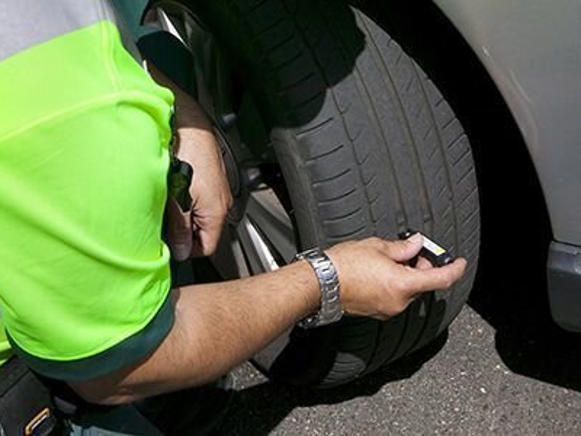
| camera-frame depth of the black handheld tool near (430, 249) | 1.65 m |
